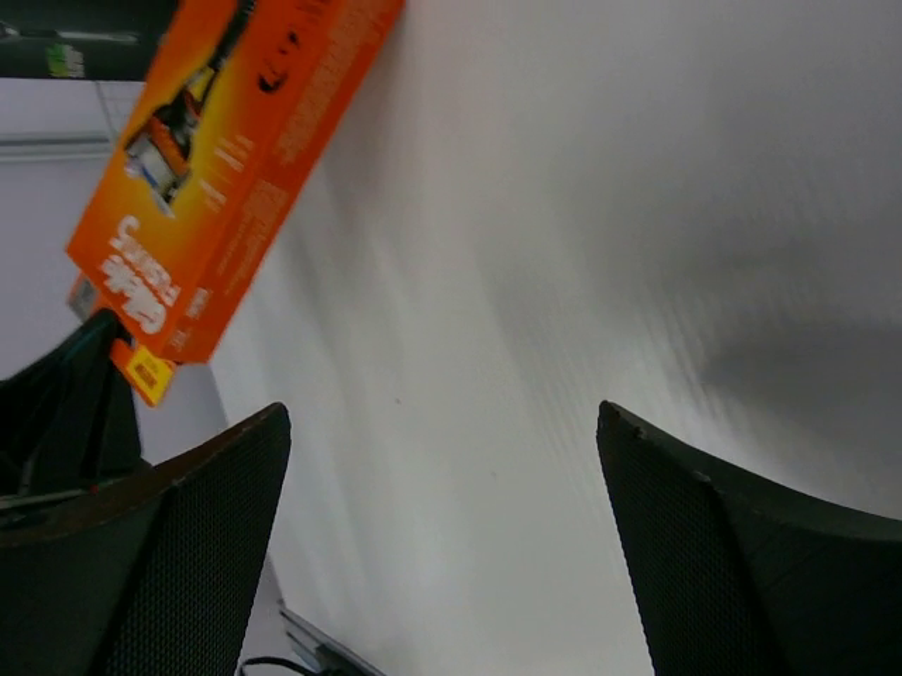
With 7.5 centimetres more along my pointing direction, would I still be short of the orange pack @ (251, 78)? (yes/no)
yes
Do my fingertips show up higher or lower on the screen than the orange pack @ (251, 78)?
lower
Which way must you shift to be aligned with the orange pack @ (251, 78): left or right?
left
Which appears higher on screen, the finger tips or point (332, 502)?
the finger tips
